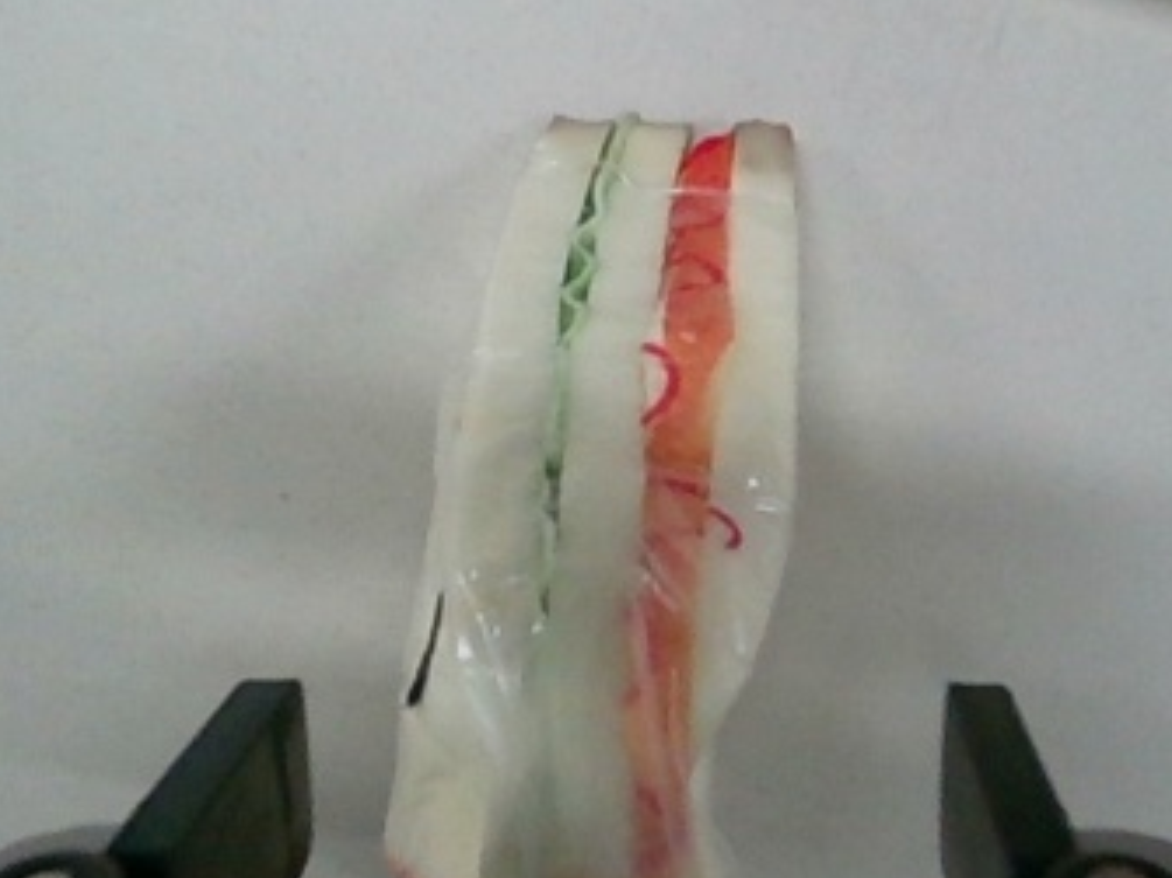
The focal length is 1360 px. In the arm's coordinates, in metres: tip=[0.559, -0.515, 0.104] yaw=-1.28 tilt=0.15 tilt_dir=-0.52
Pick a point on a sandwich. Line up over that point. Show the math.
Sandwich: at (620, 480)
Where the gripper would land: (629, 692)
Offset right in the image ~ 0.000 m
Offset up in the image ~ 0.023 m
Image right, in the arm's axes = (cos(yaw), sin(yaw)) = (cos(-1.28), sin(-1.28)) = (0.287, -0.958)
Image up, in the arm's axes = (-sin(yaw), cos(yaw)) = (0.958, 0.287)
Move = offset right * image right + offset up * image up = 0.000 * (0.287, -0.958) + 0.023 * (0.958, 0.287) = (0.022, 0.007) m
New position = tip + move = (0.559, -0.515) + (0.022, 0.007) = (0.581, -0.508) m
Distance to move = sqrt(0.022**2 + 0.007**2) = 0.023 m
Lined up before the move (within 0.02 m)? 0.023 >= 0.02, so no
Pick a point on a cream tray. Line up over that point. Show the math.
Cream tray: at (26, 134)
Where the gripper would land: (629, 692)
Offset right in the image ~ -0.104 m
Offset up in the image ~ 0.076 m
Image right, in the arm's axes = (cos(yaw), sin(yaw)) = (cos(-1.28), sin(-1.28)) = (0.287, -0.958)
Image up, in the arm's axes = (-sin(yaw), cos(yaw)) = (0.958, 0.287)
Move = offset right * image right + offset up * image up = -0.104 * (0.287, -0.958) + 0.076 * (0.958, 0.287) = (0.043, 0.121) m
New position = tip + move = (0.559, -0.515) + (0.043, 0.121) = (0.602, -0.394) m
Distance to move = sqrt(0.043**2 + 0.121**2) = 0.128 m
Lined up before the move (within 0.02 m)? 0.128 >= 0.02, so no
